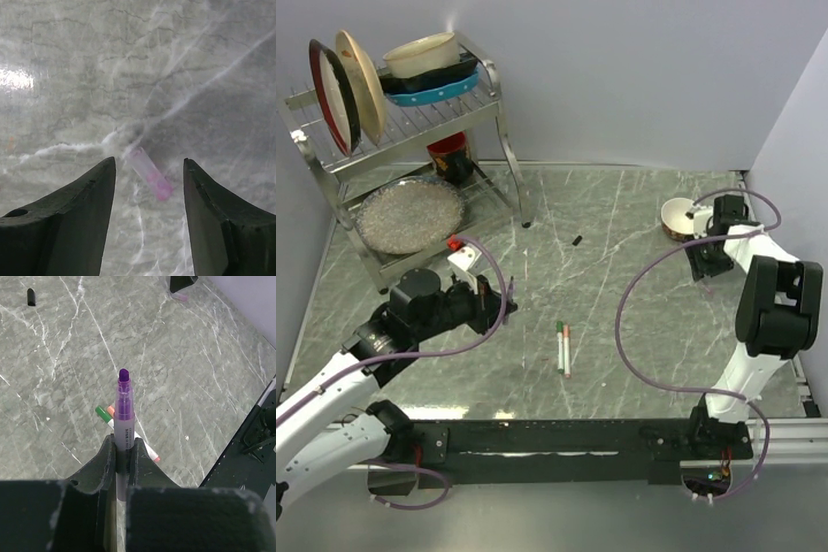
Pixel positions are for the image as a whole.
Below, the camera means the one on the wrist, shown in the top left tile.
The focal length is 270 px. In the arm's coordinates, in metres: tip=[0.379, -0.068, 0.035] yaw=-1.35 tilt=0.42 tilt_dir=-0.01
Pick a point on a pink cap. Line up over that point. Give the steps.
Pink cap: pixel (164, 190)
Spot straight below the gripper: (145, 143)
Error right in the picture ≈ 0.013 m
Error up in the picture ≈ -0.040 m
Picture right, in the arm's axes = (cos(yaw), sin(yaw)) = (cos(-1.35), sin(-1.35)) = (0.219, -0.976)
Picture up, in the arm's axes = (-sin(yaw), cos(yaw)) = (0.976, 0.219)
Move = error right × picture right + error up × picture up = 0.013 × (0.219, -0.976) + (-0.040) × (0.976, 0.219) = (-0.036, -0.021) m
Goal = tip + move = (0.379, -0.068) + (-0.036, -0.021) = (0.343, -0.089) m
Distance to move = √((-0.036)² + (-0.021)²) = 0.042 m
Lined up already (within 0.02 m)? 0.042 ≥ 0.02, so no
